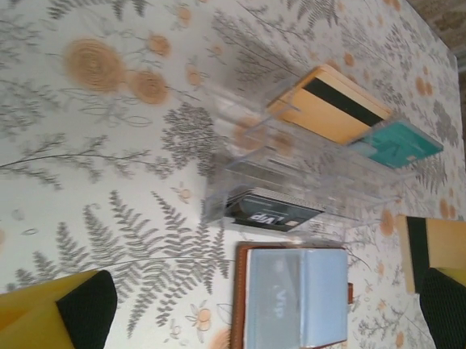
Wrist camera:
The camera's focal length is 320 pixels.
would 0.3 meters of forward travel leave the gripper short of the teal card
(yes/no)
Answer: No.
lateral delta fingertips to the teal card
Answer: Right: 0.124 meters.
